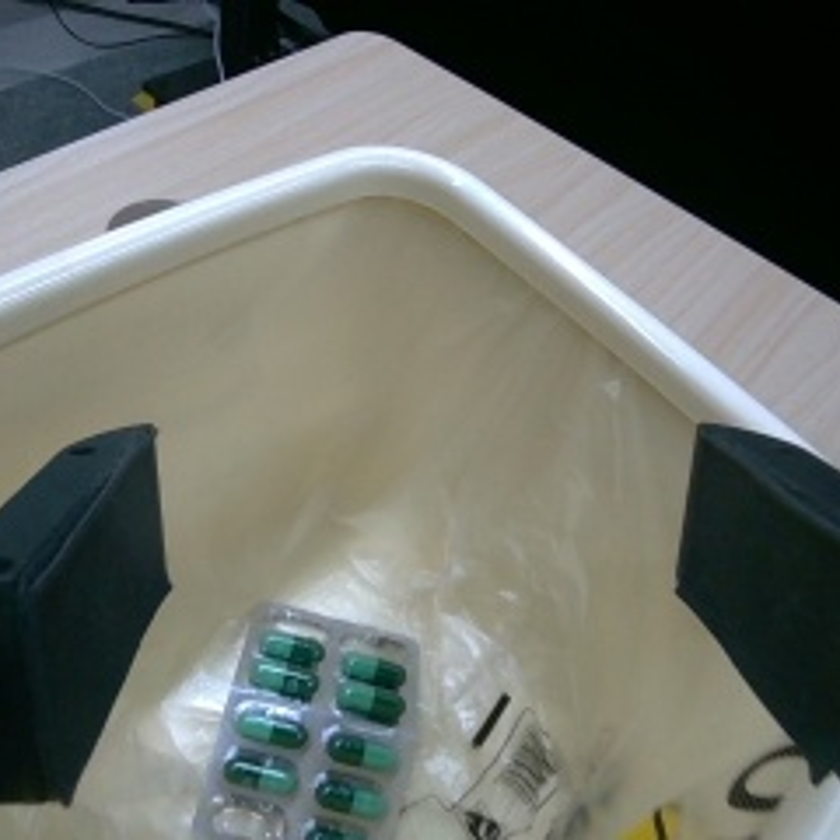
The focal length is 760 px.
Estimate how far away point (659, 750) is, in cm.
19.3
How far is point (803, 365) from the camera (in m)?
0.385
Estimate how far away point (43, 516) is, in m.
0.077
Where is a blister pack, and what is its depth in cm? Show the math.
Location: (320, 726)
Endpoints: (225, 716), (411, 766)
Span in pixels = √((411 − 225)² + (766 − 716)²) = 193 px
Physical span ≈ 5.7 cm
Distance = focal length × physical span ÷ span in pixels = 760 × 5.7 ÷ 193 = 22.4 cm
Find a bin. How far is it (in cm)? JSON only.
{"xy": [414, 393], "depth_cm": 22.3}
